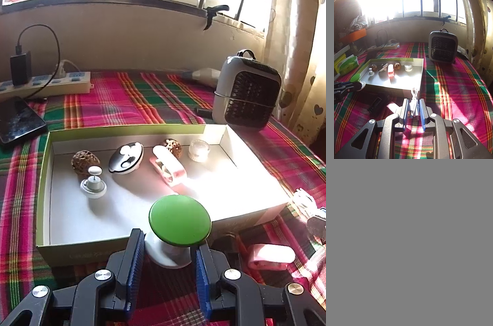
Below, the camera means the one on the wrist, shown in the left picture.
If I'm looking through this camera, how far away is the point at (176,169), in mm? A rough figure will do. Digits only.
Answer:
223
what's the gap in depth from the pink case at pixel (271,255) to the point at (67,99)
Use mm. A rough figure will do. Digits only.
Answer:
198
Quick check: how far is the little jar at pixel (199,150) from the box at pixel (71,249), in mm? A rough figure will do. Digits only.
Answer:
193
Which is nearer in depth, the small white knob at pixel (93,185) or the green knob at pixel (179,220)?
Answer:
green knob
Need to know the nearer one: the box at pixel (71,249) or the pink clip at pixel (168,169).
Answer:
box
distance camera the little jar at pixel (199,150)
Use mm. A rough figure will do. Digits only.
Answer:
266
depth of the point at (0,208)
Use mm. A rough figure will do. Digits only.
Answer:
166
